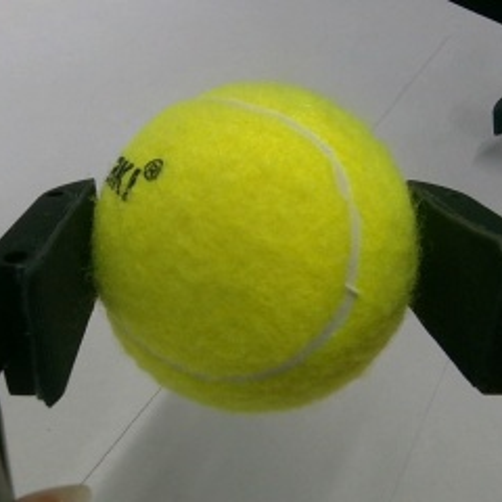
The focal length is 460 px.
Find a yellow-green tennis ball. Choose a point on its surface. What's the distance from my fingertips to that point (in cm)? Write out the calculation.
Where the fingertips would meet: pixel (239, 231), depth ≈ 10.8 cm
Yellow-green tennis ball: pixel (254, 229), depth ≈ 6.2 cm
Ahead = object depth - fingertip depth = 6.2 - 10.8 = -4.6 cm
Right of the fingertips ≈ 0.0 cm
Down from the fingertips ≈ 0.2 cm
Straight-line distance = sqrt(ahead^2 + right^2 + down^2) = sqrt((-4.6)^2 + 0.0^2 + 0.2^2) = 4.6 cm
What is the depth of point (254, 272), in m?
0.062
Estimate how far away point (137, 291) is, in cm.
6.9
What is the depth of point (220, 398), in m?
0.077
